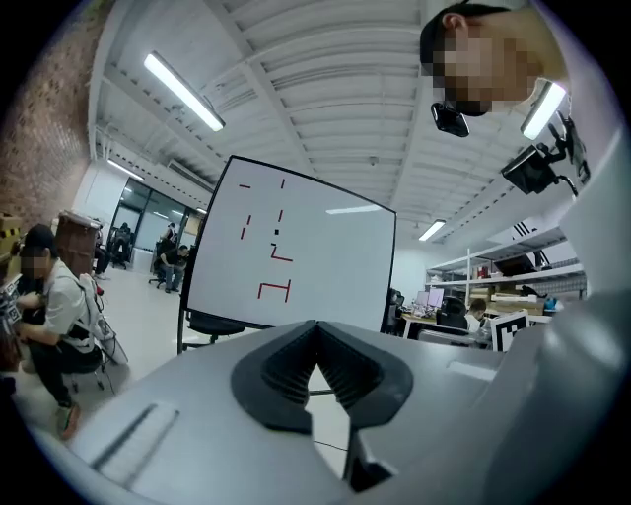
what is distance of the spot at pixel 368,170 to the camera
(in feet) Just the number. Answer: 7.4
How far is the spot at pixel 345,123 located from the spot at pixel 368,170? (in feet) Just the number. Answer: 3.1
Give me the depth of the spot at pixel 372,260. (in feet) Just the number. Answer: 3.1
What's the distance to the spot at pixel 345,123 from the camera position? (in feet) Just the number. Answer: 4.9
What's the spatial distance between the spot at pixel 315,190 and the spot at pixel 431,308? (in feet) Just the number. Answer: 10.2
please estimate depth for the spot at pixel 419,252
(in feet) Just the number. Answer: 12.8
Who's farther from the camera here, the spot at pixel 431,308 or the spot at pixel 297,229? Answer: spot at pixel 431,308
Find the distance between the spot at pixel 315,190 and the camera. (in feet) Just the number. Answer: 2.9
